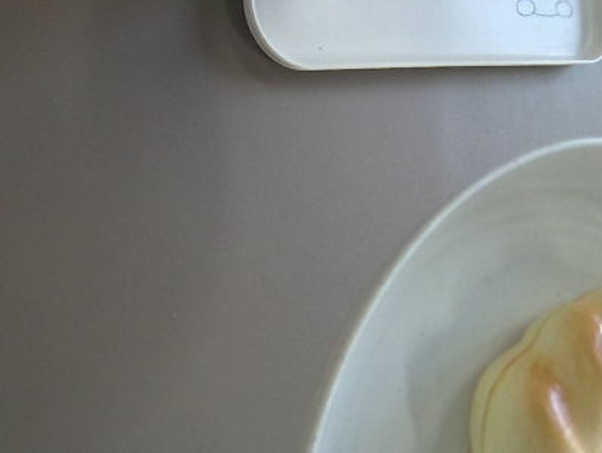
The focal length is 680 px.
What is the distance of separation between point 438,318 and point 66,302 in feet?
0.613

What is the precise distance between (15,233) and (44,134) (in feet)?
0.154

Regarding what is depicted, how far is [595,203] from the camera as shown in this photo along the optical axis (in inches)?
7.98

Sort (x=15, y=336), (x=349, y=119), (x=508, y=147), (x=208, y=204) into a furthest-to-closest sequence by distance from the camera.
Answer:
(x=508, y=147) → (x=349, y=119) → (x=208, y=204) → (x=15, y=336)

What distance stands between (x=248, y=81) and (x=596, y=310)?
21.9 cm

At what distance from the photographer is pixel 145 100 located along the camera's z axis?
0.325 metres

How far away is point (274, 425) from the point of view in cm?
36.0

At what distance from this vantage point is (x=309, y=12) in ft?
1.226

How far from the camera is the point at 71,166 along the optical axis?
0.306 meters

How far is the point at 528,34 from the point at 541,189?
311mm

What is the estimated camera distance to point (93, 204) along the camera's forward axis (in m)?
0.311

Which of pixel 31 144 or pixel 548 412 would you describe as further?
pixel 31 144

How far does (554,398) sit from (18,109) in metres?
0.241

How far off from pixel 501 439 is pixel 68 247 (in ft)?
0.675

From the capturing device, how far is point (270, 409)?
359mm

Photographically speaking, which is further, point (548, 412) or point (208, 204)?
point (208, 204)

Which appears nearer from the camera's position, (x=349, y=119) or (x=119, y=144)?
(x=119, y=144)

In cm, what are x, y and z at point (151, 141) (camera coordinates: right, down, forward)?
(-7.3, -4.2, 32.7)

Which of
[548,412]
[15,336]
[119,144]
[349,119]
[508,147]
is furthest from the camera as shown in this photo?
[508,147]

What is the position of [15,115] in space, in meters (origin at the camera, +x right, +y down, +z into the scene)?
(-0.127, -0.050, 0.293)

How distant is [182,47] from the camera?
0.335 meters

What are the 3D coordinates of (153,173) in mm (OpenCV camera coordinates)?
(-72, -26, 327)

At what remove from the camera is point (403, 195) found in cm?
41.0
